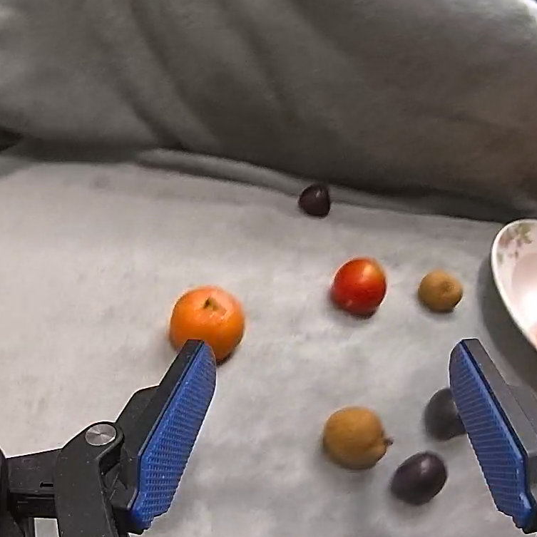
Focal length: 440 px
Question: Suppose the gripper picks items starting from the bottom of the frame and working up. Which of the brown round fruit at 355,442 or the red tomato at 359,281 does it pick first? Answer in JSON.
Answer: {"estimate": "the brown round fruit"}

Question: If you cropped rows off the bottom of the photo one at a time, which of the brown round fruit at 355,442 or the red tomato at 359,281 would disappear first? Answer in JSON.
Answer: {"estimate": "the brown round fruit"}

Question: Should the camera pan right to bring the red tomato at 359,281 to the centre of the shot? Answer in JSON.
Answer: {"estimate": "yes"}

